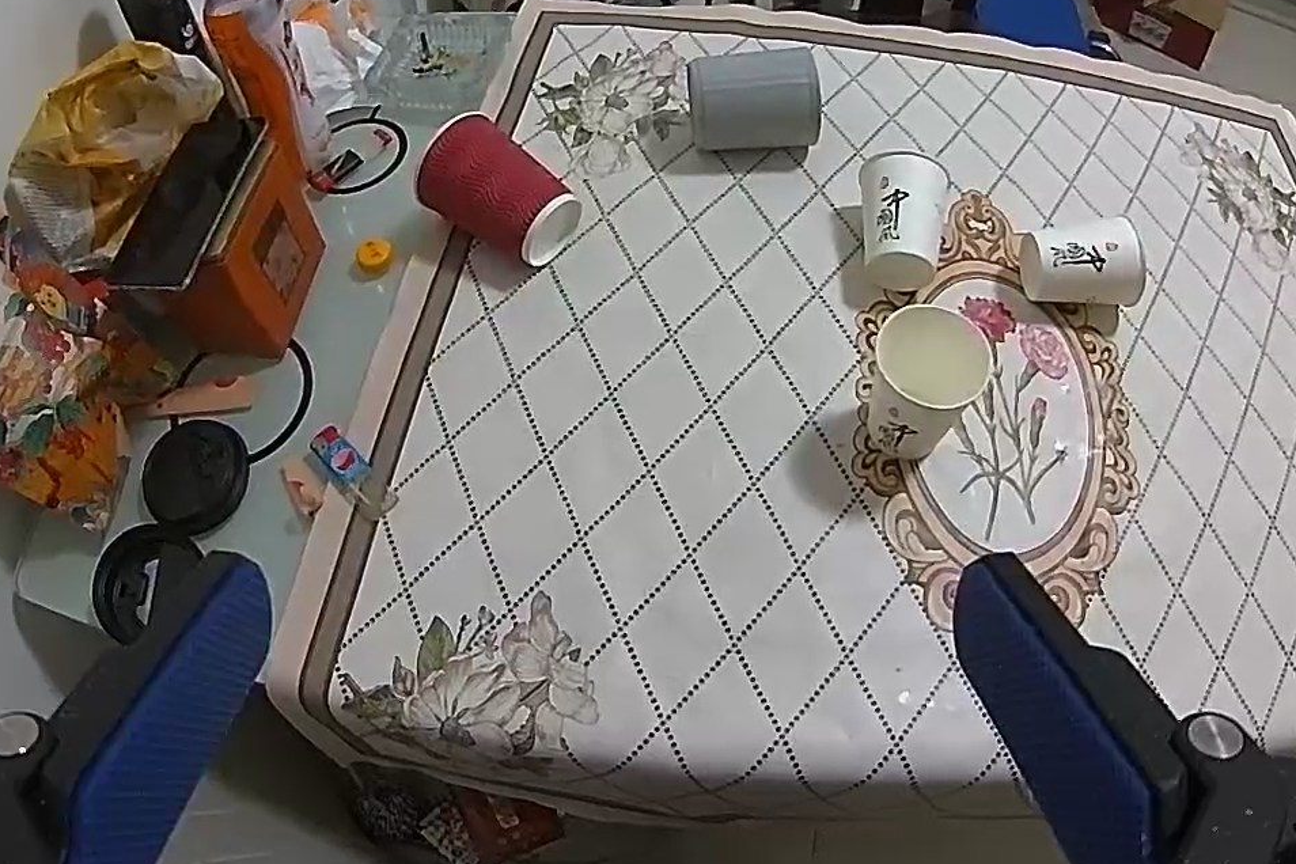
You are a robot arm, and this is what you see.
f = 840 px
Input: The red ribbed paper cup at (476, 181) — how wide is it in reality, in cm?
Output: ~7.2 cm
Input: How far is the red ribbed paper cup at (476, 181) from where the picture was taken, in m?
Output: ~0.607 m
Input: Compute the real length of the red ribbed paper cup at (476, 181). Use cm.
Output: ~12.7 cm
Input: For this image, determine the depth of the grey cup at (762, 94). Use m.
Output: ~0.648 m
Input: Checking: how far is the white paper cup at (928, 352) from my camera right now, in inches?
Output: ~19.1 in
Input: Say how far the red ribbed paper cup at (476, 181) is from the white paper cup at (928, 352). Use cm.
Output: ~33.9 cm
